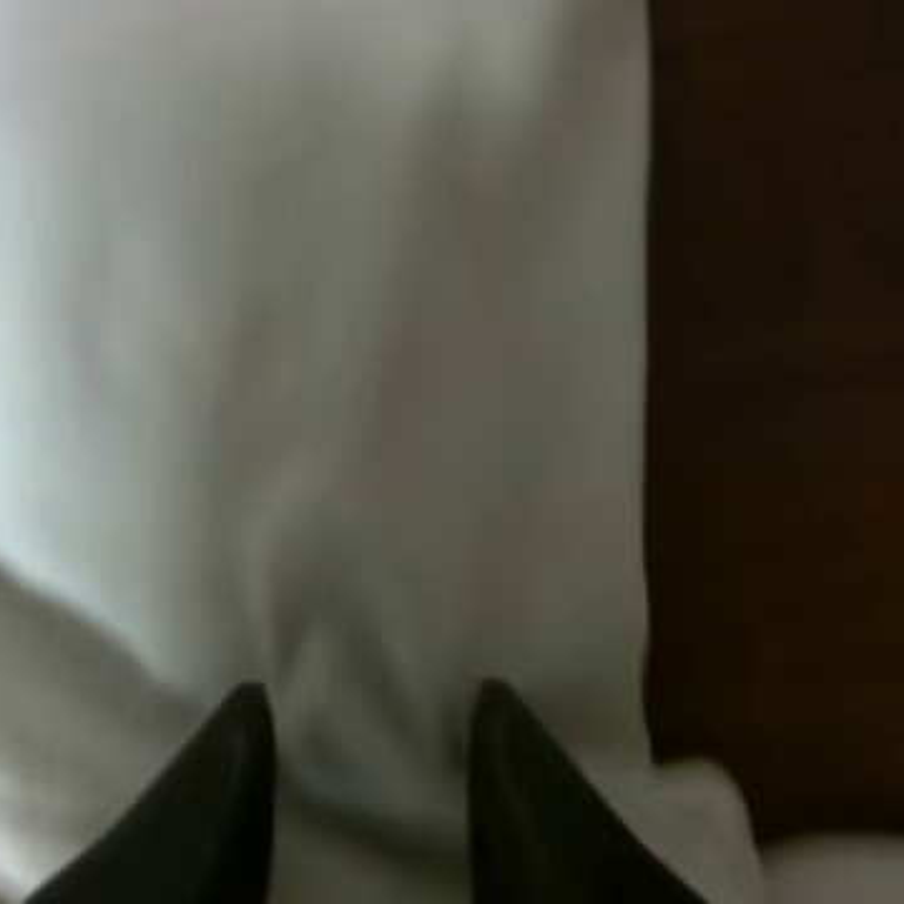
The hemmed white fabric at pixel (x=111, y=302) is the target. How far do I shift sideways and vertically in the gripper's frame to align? left: 29 mm, up: 48 mm
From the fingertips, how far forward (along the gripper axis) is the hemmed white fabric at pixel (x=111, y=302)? 18 mm
